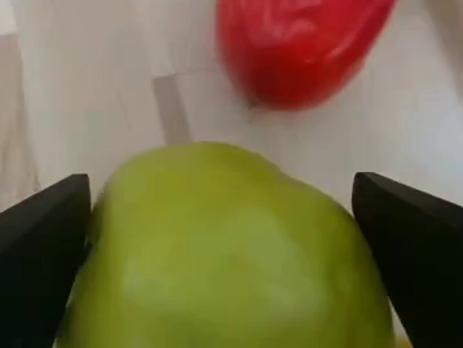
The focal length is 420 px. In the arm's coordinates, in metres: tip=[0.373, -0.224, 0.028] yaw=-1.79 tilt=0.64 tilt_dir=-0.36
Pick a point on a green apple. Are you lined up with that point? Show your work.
Green apple: at (226, 251)
Spot straight below the gripper: (227, 192)
Offset right in the picture ≈ -0.006 m
Offset up in the picture ≈ -0.015 m
Picture right, in the arm's axes = (cos(yaw), sin(yaw)) = (cos(-1.79), sin(-1.79)) = (-0.217, -0.976)
Picture up, in the arm's axes = (-sin(yaw), cos(yaw)) = (0.976, -0.217)
Move = offset right × picture right + offset up × picture up = -0.006 × (-0.217, -0.976) + (-0.015) × (0.976, -0.217) = (-0.013, 0.009) m
Target = tip + move = (0.373, -0.224) + (-0.013, 0.009) = (0.360, -0.215) m
Distance to move = √((-0.013)² + 0.009²) = 0.016 m
Lined up (within 0.02 m)? 0.016 < 0.02, so yes
